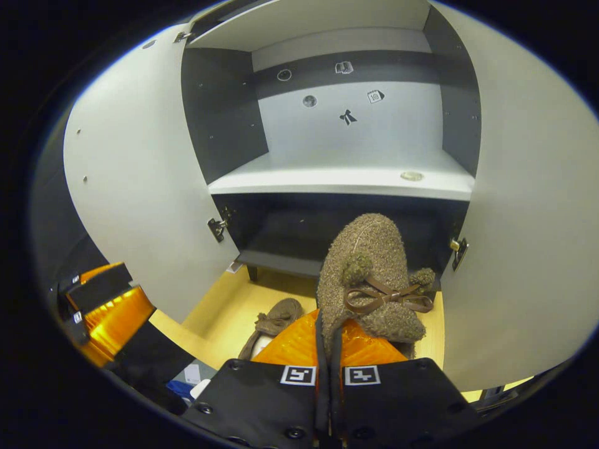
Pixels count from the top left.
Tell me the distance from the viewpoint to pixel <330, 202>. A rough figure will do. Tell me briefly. The camera is separated from pixel <330, 202> by 554 millimetres.
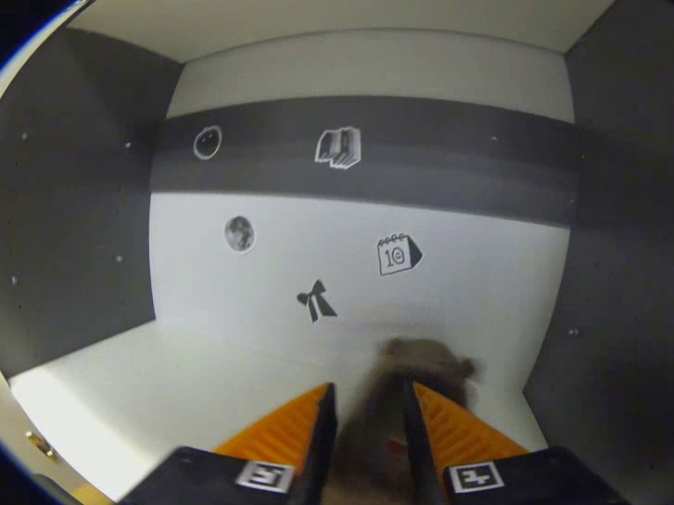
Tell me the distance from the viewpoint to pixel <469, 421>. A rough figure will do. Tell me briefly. The camera is separated from pixel <469, 421> by 93 millimetres.
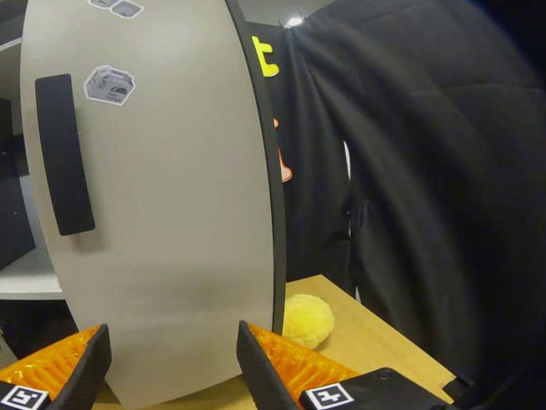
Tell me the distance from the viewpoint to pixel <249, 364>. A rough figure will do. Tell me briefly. The camera is separated from pixel <249, 364> by 112 millimetres.
